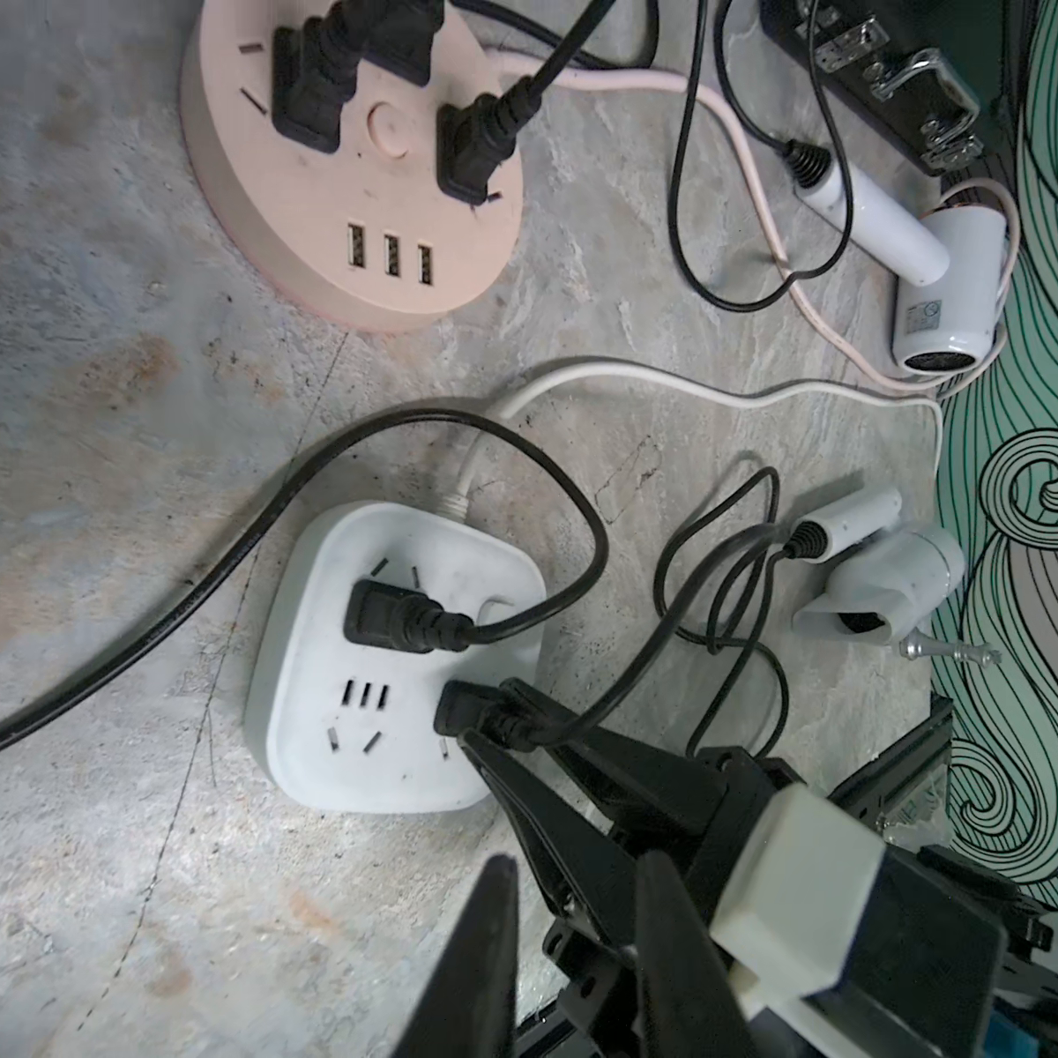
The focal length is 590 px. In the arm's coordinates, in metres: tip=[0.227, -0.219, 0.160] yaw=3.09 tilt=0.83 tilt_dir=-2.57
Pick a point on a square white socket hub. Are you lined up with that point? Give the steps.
Square white socket hub: pixel (338, 725)
Going straight down, the gripper lands at: (315, 702)
Offset right in the picture ≈ 0.006 m
Offset up in the picture ≈ -0.008 m
Picture right, in the arm's axes = (cos(yaw), sin(yaw)) = (cos(3.09), sin(3.09)) = (-0.999, 0.052)
Picture up, in the arm's axes = (-sin(yaw), cos(yaw)) = (-0.052, -0.999)
Move = offset right × picture right + offset up × picture up = 0.006 × (-0.999, 0.052) + (-0.008) × (-0.052, -0.999) = (-0.006, 0.008) m
Target = tip + move = (0.227, -0.219) + (-0.006, 0.008) = (0.221, -0.211) m
Length of the move = √((-0.006)² + 0.008²) = 0.010 m
Lined up (within 0.02 m)? 0.010 < 0.02, so yes
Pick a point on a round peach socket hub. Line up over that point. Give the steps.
Round peach socket hub: pixel (350, 229)
Going straight down, the gripper lands at: (315, 702)
Offset right in the picture ≈ 0.010 m
Offset up in the picture ≈ 0.142 m
Picture right, in the arm's axes = (cos(yaw), sin(yaw)) = (cos(3.09), sin(3.09)) = (-0.999, 0.052)
Picture up, in the arm's axes = (-sin(yaw), cos(yaw)) = (-0.052, -0.999)
Move = offset right × picture right + offset up × picture up = 0.010 × (-0.999, 0.052) + 0.142 × (-0.052, -0.999) = (-0.017, -0.141) m
Target = tip + move = (0.227, -0.219) + (-0.017, -0.141) = (0.210, -0.360) m
Length of the move = √((-0.017)² + (-0.141)²) = 0.142 m
Lined up to begin with (within 0.02 m)? 0.142 ≥ 0.02, so no
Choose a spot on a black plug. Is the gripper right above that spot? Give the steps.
Black plug: pixel (397, 619)
Going straight down, the gripper lands at: (315, 702)
Offset right in the picture ≈ 0.020 m
Offset up in the picture ≈ 0.025 m
Picture right, in the arm's axes = (cos(yaw), sin(yaw)) = (cos(3.09), sin(3.09)) = (-0.999, 0.052)
Picture up, in the arm's axes = (-sin(yaw), cos(yaw)) = (-0.052, -0.999)
Move = offset right × picture right + offset up × picture up = 0.020 × (-0.999, 0.052) + 0.025 × (-0.052, -0.999) = (-0.021, -0.024) m
Target = tip + move = (0.227, -0.219) + (-0.021, -0.024) = (0.206, -0.243) m
Length of the move = √((-0.021)² + (-0.024)²) = 0.032 m
Lined up (within 0.02 m)? 0.032 ≥ 0.02, so no
